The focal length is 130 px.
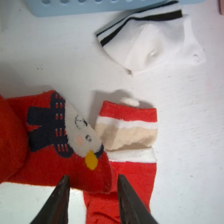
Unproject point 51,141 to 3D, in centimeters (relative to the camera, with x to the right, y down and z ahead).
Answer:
(-4.9, 2.3, 9.5)

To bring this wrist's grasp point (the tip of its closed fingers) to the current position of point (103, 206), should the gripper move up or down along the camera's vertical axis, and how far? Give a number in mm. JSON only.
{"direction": "down", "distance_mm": 45}

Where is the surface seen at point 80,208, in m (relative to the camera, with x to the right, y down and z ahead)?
(-0.036, 0.099, 0.136)

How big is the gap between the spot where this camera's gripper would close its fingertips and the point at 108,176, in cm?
1.2

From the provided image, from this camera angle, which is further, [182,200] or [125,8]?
[182,200]

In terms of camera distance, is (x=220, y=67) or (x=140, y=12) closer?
(x=140, y=12)

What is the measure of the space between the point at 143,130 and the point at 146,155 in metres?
0.026

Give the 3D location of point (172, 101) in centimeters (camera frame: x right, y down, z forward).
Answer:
(7.1, -1.2, 16.4)

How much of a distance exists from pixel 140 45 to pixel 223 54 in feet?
0.452

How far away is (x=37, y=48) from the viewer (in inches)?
4.38

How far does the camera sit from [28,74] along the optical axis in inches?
4.33

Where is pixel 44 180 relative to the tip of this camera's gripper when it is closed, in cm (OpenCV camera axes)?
(-4.1, 0.2, 0.0)

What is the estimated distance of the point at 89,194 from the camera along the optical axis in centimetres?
13.1

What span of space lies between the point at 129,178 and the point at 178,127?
0.279ft

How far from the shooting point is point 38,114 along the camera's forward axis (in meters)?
0.098

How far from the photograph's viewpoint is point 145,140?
14.9 cm

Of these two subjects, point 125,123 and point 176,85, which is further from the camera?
point 176,85

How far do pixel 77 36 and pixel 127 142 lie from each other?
4.52 inches

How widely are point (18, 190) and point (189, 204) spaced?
21.1cm

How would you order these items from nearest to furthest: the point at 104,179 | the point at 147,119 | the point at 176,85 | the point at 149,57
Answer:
the point at 104,179 < the point at 149,57 < the point at 147,119 < the point at 176,85

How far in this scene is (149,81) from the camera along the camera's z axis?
5.99 inches

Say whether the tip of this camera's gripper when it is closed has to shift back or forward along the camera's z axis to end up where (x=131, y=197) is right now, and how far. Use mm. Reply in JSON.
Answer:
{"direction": "back", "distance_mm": 22}

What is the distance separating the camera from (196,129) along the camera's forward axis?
18.0cm

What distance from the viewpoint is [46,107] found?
99 millimetres

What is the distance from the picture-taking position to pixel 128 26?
0.114m

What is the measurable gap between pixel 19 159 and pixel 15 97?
0.051 m

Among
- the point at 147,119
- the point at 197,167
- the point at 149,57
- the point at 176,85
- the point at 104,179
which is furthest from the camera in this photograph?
the point at 197,167
